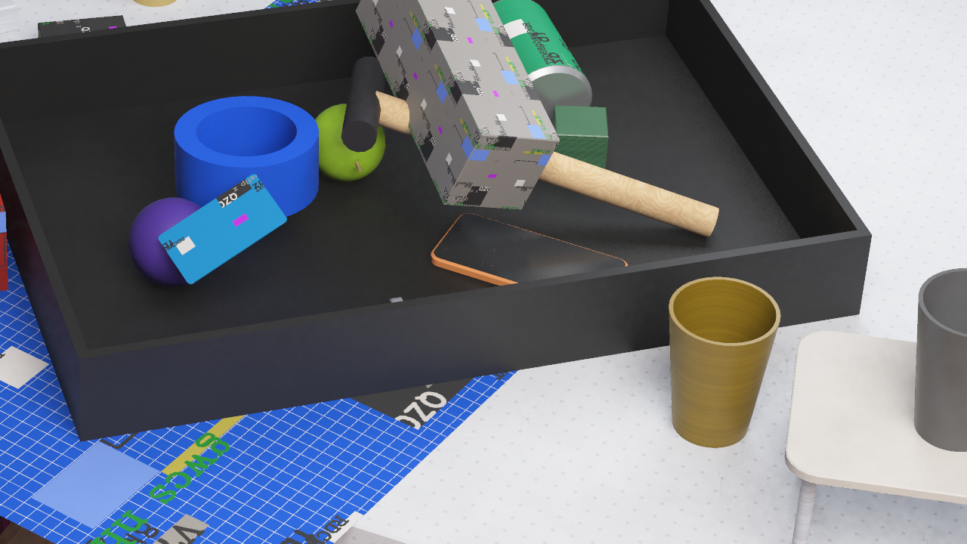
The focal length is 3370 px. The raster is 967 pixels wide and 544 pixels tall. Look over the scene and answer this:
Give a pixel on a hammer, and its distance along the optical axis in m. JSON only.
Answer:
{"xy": [556, 172], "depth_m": 2.575}

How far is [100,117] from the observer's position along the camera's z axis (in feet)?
8.823

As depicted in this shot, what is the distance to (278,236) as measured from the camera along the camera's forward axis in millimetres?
2576

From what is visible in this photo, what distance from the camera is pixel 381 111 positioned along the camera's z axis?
8.386 ft

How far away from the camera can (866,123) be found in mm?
2752

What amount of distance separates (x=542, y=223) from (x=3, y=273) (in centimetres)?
41.9

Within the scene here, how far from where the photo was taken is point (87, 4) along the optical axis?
282.6 cm

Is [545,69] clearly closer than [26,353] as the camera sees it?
No

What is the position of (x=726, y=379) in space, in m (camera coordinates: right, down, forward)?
(0.170, 0.076, 2.364)

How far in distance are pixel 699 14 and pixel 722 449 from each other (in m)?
0.479

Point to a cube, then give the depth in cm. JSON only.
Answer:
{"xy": [582, 133], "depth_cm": 263.9}

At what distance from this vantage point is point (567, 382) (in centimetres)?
246.1

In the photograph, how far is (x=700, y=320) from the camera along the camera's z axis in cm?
241.5

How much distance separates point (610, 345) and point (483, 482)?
177 mm

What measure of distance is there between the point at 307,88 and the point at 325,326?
40.2cm

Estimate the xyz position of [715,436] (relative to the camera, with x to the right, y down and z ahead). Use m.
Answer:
(0.165, 0.117, 2.403)

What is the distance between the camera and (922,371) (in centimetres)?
221.6

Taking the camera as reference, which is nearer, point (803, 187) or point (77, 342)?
point (77, 342)
